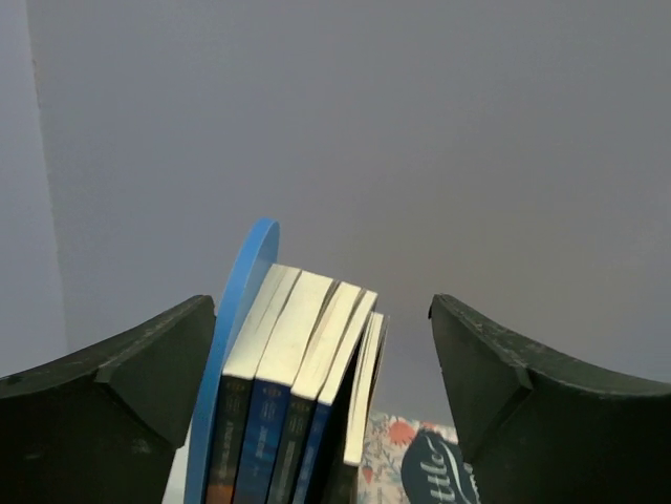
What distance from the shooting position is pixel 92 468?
77 mm

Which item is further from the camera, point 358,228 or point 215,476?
point 358,228

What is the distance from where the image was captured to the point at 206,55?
48.4 centimetres

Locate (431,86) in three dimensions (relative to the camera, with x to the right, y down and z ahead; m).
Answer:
(0.109, -0.201, 0.480)

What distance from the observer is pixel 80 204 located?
588mm

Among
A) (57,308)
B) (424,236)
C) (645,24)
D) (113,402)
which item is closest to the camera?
(113,402)

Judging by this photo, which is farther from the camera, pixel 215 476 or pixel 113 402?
pixel 215 476

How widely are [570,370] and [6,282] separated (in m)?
0.655

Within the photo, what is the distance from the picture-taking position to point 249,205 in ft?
1.889

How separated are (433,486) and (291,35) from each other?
1.607 feet

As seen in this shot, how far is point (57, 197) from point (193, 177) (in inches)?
8.20

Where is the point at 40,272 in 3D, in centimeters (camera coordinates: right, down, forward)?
(-43.2, 2.2, 58.7)

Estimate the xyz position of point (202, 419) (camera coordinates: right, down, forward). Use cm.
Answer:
(-8.4, 10.1, 25.3)

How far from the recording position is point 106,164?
558 mm

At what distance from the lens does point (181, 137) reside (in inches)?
21.06

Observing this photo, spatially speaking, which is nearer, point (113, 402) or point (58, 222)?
point (113, 402)

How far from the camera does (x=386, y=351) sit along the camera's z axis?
2.234ft

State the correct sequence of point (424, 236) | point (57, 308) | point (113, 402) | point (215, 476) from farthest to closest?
point (57, 308)
point (424, 236)
point (215, 476)
point (113, 402)

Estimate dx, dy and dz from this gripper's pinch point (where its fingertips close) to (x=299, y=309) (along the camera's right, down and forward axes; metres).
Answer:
(-0.024, 0.024, 0.168)

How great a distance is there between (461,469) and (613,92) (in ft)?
1.451

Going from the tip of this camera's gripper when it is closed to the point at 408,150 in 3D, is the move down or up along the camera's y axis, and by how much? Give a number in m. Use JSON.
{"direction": "up", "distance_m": 0.152}

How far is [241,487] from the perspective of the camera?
0.294 m

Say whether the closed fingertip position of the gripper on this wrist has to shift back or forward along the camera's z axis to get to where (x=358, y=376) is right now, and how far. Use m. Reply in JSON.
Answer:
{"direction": "forward", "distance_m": 0.120}

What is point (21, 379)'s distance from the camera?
0.075 m

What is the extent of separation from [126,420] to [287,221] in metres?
0.504

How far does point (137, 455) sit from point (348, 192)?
489 mm

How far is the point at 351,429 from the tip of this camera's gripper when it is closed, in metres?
0.115
